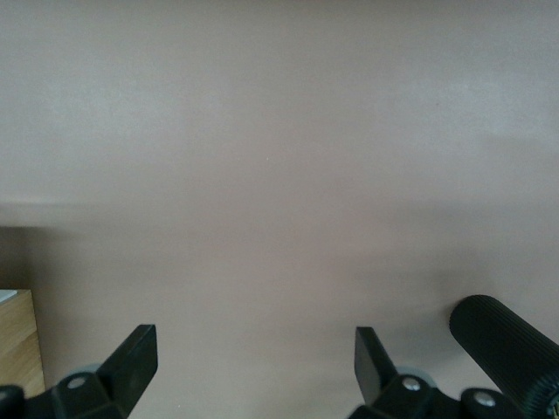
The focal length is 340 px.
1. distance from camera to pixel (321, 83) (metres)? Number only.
0.497
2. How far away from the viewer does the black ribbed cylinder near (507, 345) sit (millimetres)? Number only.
448
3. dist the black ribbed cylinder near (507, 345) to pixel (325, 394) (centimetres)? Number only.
30.9
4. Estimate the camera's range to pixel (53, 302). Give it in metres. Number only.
0.565
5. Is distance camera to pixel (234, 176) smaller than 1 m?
yes
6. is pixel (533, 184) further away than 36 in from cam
no
